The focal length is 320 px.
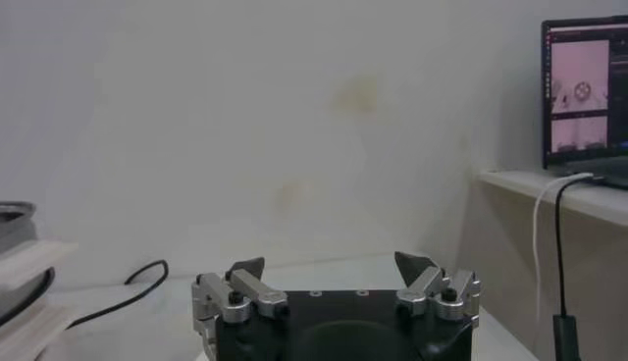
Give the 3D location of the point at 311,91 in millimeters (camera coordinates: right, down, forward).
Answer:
(-9, -175, 597)

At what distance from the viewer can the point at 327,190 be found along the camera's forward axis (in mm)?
636

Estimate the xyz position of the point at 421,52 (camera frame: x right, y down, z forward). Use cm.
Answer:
(19.8, -25.2, 60.6)

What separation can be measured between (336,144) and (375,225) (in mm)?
184

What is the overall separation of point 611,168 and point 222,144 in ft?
2.16

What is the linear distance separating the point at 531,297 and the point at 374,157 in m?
0.51

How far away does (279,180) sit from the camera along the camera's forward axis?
0.62m

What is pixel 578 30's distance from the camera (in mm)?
555

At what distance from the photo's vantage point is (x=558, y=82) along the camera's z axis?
0.56 meters

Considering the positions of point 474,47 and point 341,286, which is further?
point 474,47

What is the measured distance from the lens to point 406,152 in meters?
0.64

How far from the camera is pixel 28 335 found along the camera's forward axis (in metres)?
0.26

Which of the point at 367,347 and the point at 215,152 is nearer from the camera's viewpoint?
the point at 367,347

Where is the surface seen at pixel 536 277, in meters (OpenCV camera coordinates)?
(0.503, 0.207, 0.733)

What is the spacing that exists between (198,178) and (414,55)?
466 millimetres

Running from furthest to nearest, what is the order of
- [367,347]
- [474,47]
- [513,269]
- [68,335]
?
[513,269]
[474,47]
[68,335]
[367,347]

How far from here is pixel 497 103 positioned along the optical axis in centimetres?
64.3

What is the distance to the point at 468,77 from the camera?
62.6cm

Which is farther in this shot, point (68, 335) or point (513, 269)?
point (513, 269)

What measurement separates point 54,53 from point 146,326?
475 millimetres

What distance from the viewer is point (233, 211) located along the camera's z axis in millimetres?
622

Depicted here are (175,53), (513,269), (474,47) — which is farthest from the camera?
(513,269)

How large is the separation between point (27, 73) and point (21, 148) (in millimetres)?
130
